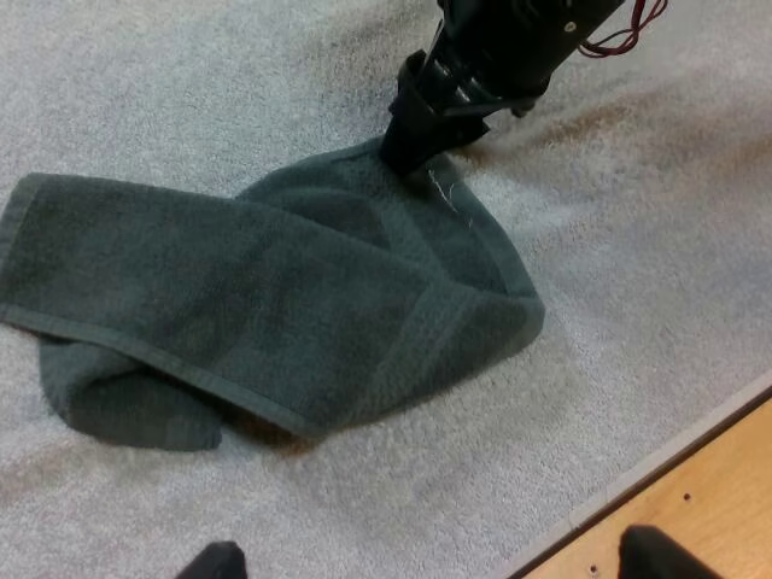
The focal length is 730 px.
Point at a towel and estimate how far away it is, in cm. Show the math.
Location: (320, 300)
Opposite edges: (10, 323), (525, 270)
Span in the image = √((525 - 10)² + (323 - 270)²) = 518 px
Actual span ≈ 27.5 cm
Depth = focal length × actual span / span in the image = 730 × 27.5 / 518 = 38.8 cm
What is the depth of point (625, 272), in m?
0.45
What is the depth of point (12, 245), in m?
0.38
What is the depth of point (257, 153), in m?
0.44
